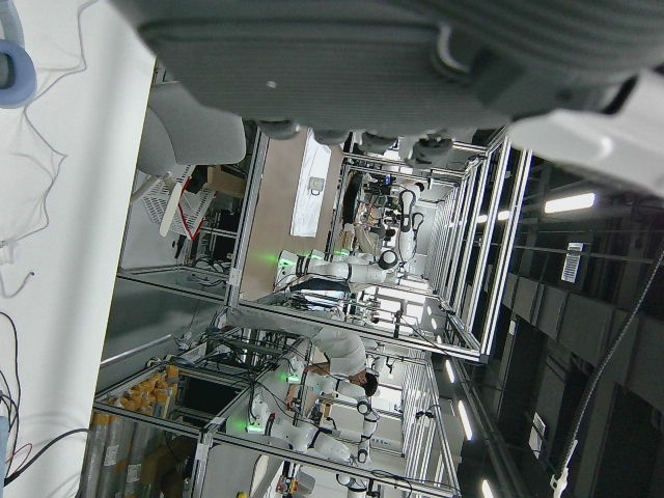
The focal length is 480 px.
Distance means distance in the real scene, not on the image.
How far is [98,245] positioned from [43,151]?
21.3cm

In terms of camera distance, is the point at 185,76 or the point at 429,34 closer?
the point at 429,34

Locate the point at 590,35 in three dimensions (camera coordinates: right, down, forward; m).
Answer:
(0.042, -0.035, 0.079)

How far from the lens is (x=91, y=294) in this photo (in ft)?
3.352

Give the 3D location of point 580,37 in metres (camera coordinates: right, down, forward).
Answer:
(0.041, -0.035, 0.079)

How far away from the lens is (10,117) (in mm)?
851

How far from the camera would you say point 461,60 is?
9.4cm

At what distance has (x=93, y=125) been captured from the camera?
967 mm

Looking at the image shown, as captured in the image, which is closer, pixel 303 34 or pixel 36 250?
pixel 303 34

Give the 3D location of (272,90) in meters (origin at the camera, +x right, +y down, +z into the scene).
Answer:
(-0.014, -0.036, 0.112)

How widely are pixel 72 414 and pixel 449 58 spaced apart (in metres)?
1.171

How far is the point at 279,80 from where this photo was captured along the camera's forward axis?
0.108m

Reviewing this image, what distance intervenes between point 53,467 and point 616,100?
4.040ft

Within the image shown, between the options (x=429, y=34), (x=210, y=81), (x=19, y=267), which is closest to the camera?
(x=429, y=34)

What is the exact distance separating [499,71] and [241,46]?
5.2 cm

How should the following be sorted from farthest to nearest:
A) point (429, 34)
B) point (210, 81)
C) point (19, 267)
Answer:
point (19, 267) > point (210, 81) > point (429, 34)

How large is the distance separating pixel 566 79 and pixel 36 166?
102.4 centimetres

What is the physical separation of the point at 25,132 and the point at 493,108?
3.270 ft

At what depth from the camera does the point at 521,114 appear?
10.0 cm

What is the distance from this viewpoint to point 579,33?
7.9 cm

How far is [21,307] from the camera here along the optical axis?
92.9 centimetres

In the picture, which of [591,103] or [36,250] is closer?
[591,103]

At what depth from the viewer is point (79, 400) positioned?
103.6 centimetres
